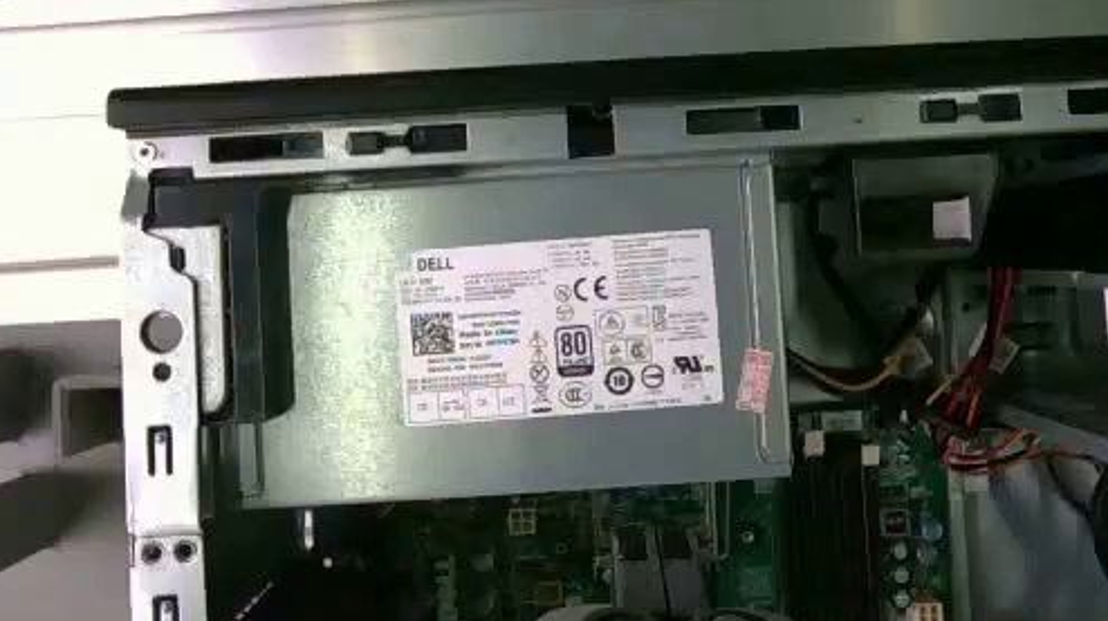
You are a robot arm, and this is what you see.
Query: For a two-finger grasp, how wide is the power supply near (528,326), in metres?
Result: 0.076 metres
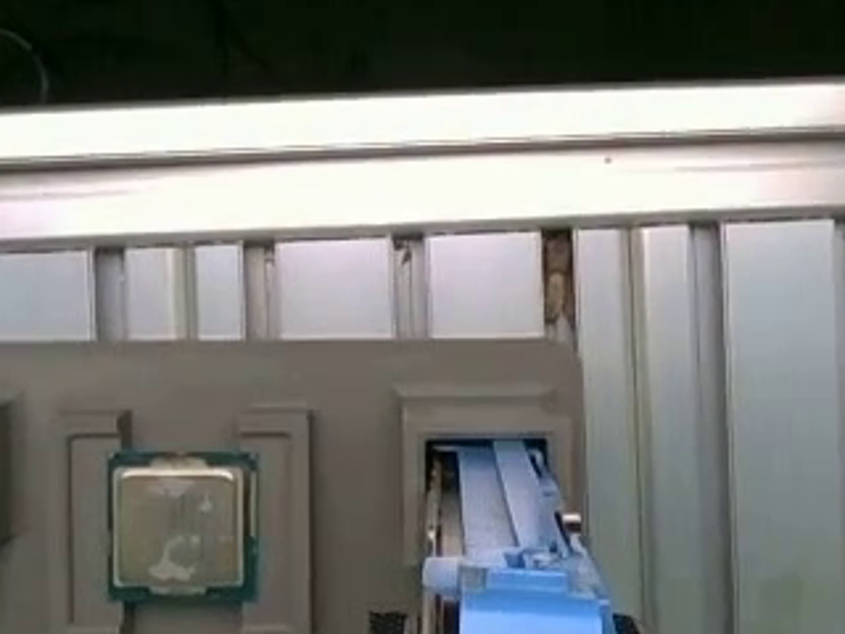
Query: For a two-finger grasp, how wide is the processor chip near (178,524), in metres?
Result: 0.036 metres
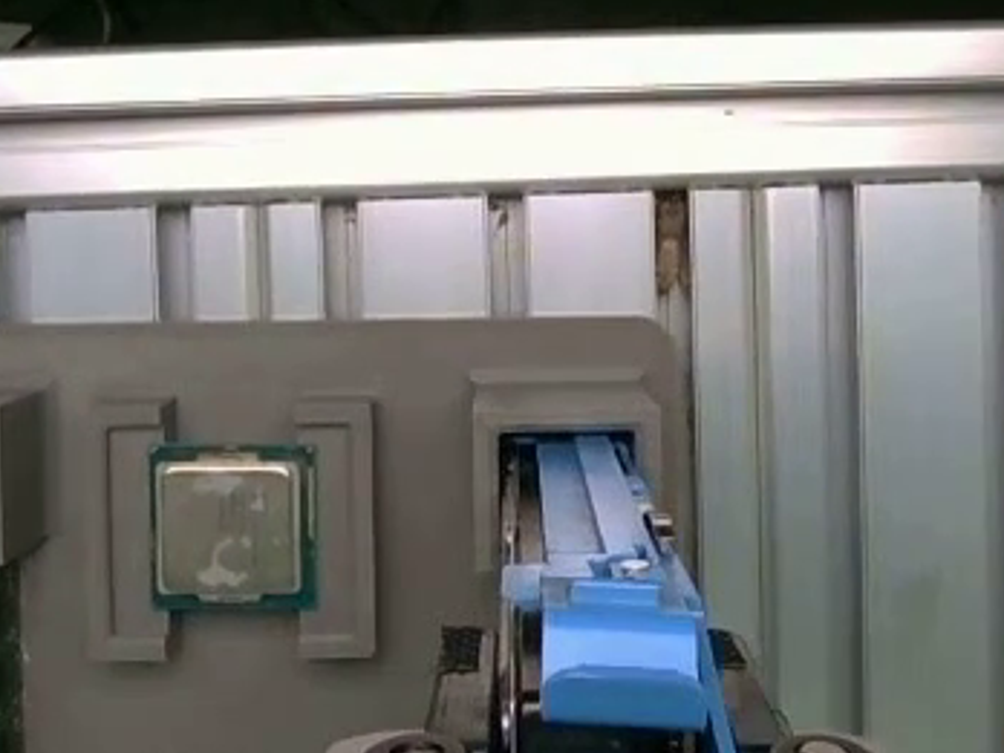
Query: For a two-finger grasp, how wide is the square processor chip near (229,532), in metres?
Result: 0.036 metres
